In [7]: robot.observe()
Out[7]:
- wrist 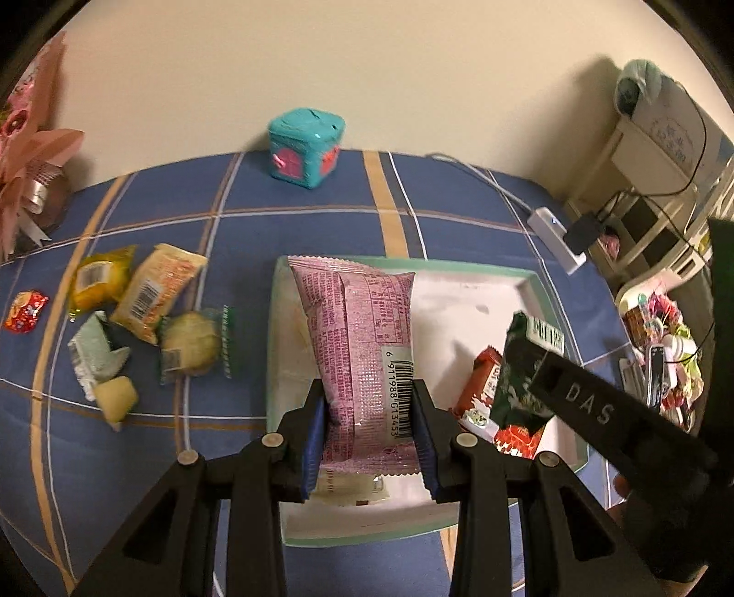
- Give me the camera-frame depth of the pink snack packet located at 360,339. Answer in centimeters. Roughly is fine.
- Somewhere near 11 centimetres.
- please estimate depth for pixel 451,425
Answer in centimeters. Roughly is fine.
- The depth is 8 centimetres.
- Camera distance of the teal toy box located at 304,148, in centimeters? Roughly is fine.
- Approximately 28 centimetres.
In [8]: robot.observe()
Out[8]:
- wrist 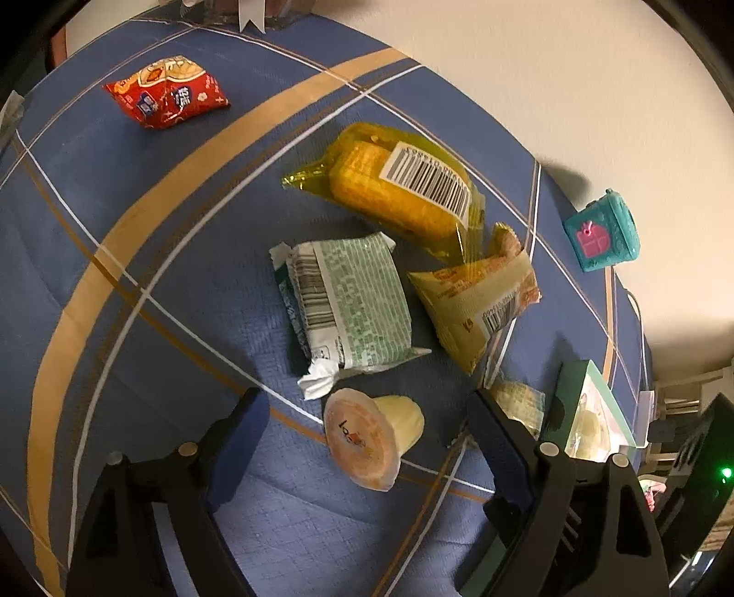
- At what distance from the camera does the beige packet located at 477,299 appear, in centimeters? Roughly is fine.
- 14 centimetres from the camera.
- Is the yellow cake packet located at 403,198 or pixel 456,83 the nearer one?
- Looks like the yellow cake packet located at 403,198.
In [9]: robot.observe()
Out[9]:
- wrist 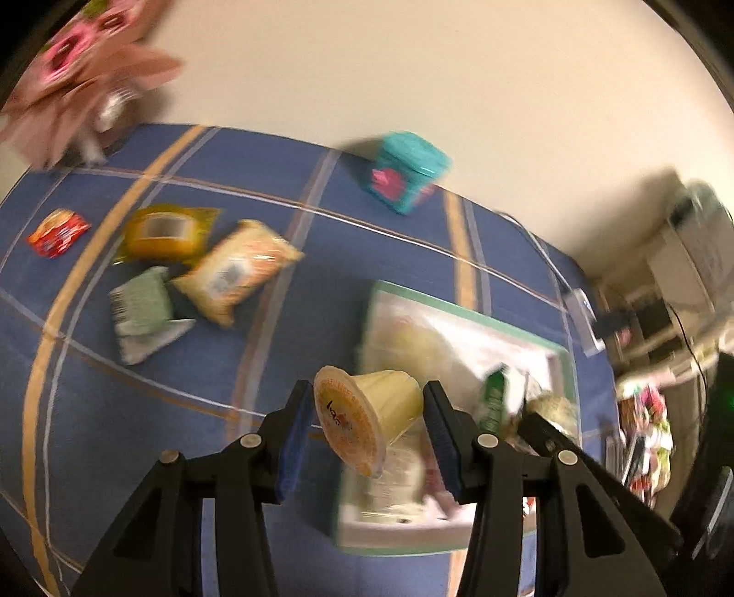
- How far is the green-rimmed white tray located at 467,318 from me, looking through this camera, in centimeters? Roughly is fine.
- Close to 29 centimetres.
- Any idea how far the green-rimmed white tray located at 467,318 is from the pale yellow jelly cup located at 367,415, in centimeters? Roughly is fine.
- I get 22 centimetres.
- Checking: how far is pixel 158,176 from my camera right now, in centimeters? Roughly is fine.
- The camera is 26 centimetres from pixel 158,176.
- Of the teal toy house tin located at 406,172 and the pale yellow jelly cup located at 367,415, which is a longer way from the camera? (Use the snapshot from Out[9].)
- The teal toy house tin.
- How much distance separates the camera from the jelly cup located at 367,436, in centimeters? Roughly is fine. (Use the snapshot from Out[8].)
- Somewhere near 11 centimetres.
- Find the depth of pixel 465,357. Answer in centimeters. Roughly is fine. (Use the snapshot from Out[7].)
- Maybe 25 centimetres.
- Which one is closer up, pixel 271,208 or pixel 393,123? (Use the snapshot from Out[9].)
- That would be pixel 271,208.
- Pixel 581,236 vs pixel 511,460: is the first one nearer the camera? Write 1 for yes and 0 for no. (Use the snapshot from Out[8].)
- 0
